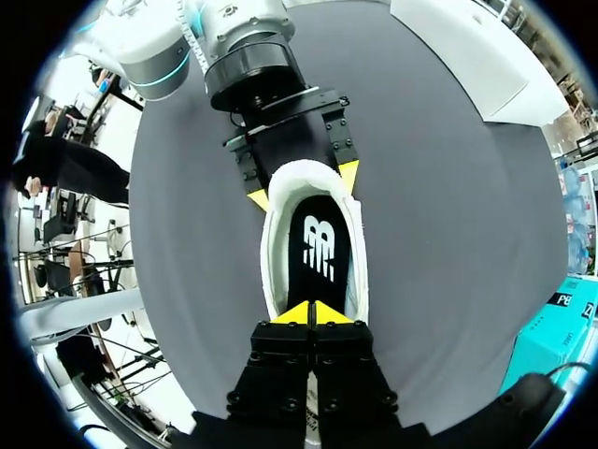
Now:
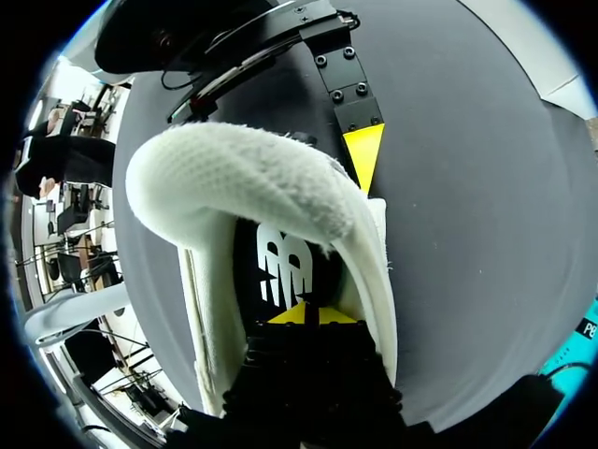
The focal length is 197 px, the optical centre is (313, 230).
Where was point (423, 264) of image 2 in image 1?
[387, 240]
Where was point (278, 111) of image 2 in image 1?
[294, 147]
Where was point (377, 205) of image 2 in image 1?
[356, 205]
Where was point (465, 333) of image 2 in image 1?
[428, 291]
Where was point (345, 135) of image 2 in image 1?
[339, 166]
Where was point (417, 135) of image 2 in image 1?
[379, 163]
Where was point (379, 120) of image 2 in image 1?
[356, 158]
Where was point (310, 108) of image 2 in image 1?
[314, 146]
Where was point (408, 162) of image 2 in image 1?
[374, 180]
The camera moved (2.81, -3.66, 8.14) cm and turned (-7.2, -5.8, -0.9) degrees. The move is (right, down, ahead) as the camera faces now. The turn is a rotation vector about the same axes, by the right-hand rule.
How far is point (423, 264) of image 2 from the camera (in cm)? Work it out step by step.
Same point in image 1: (387, 240)
Lens distortion: too large to triangulate
Depth ≈ 11.9 cm
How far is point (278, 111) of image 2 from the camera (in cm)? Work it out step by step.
Same point in image 1: (294, 147)
Lens distortion: too large to triangulate
Depth ≈ 13.3 cm
